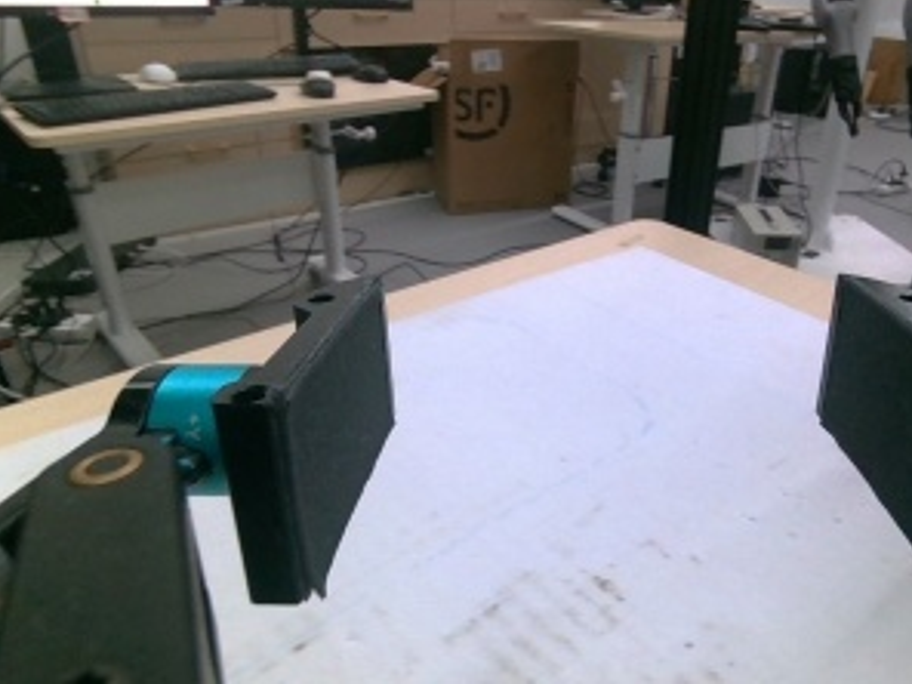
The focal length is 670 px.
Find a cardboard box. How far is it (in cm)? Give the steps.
Pixel: (506, 112)
Edges: (505, 35), (505, 207)
Size in the image = 207 - 35 = 172 px
True size ≈ 66.2 cm
Depth = focal length · true size / size in the image = 670 · 66.2 / 172 = 257.9 cm
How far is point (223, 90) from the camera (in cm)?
139.3
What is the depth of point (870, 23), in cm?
198.1
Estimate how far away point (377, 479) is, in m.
0.341
